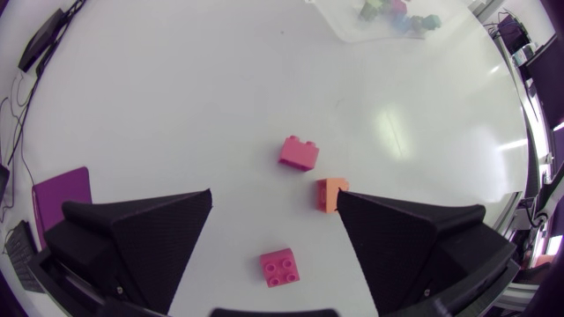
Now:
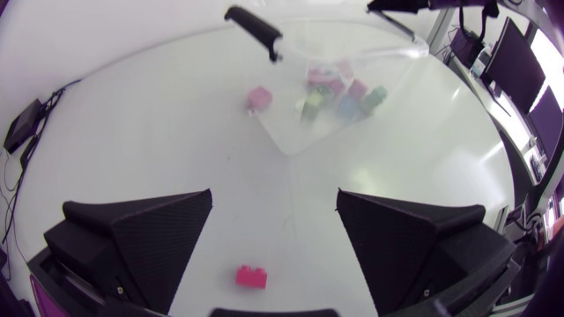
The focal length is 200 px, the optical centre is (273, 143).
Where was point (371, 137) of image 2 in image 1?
[421, 56]
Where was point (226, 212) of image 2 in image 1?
[274, 80]
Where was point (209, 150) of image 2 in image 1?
[261, 22]
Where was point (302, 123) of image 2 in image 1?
[359, 21]
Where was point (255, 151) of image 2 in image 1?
[311, 31]
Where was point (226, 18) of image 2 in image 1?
out of view
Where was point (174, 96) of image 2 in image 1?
out of view
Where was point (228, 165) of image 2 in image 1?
[281, 37]
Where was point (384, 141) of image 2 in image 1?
[433, 65]
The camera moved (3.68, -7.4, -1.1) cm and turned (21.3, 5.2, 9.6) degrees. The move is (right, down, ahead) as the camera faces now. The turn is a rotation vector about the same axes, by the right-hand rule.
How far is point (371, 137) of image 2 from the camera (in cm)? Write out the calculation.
Match in image 1: (421, 56)
Lens distortion: too large to triangulate
Estimated depth ≈ 33.5 cm
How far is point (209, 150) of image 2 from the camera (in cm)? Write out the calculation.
Match in image 1: (261, 22)
Lens distortion: too large to triangulate
Estimated depth ≈ 29.3 cm
